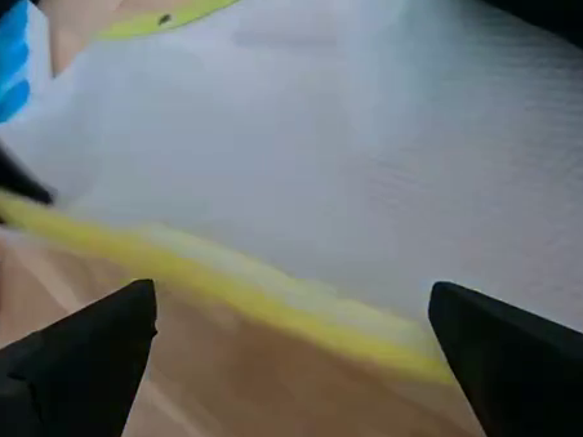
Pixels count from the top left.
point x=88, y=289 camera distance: 22.6 cm
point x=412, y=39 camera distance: 17.8 cm
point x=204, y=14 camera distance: 25.5 cm
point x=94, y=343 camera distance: 7.0 cm
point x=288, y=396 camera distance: 15.1 cm
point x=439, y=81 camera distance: 16.5 cm
